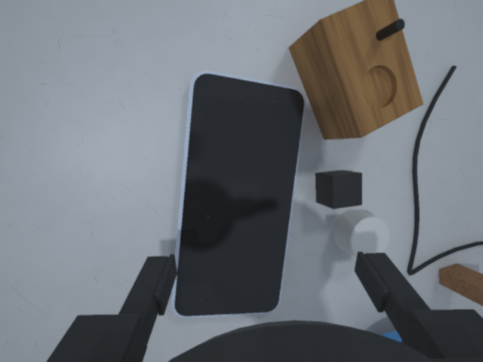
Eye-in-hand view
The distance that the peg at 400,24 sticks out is 1.3 cm.
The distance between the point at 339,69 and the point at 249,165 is 7.1 cm.
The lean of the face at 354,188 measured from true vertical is 90°.
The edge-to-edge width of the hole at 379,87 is 2.2 cm.
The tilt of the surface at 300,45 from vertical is 0°.
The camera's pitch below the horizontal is 74°.
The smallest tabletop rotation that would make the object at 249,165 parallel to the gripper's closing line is 83°.
